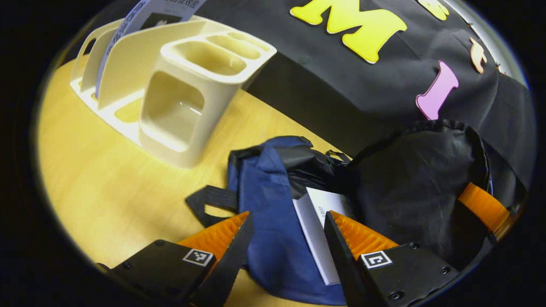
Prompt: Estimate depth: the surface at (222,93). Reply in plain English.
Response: The estimated depth of the surface at (222,93) from the camera is 5.4 inches.

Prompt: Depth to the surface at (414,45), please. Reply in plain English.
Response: Relative to the camera, the surface at (414,45) sits at a depth of 11.5 inches.

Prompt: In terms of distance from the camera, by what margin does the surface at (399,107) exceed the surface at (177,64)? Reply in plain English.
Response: The depth gap between the surface at (177,64) and the farther surface at (399,107) is 12.6 inches.

